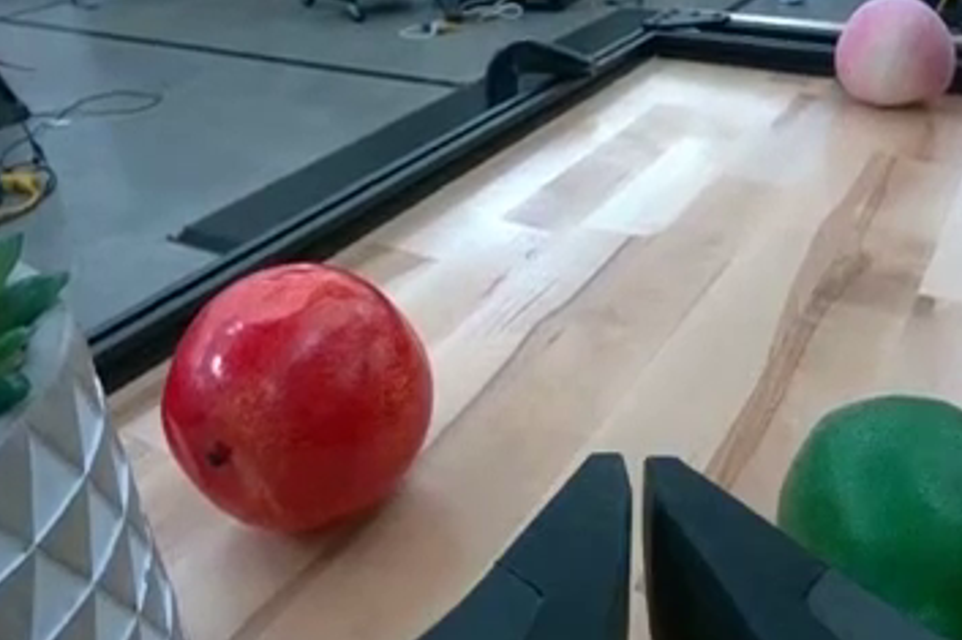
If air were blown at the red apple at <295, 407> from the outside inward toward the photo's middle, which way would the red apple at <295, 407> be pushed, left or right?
right
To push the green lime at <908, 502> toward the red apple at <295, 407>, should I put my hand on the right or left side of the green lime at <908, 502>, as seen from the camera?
right
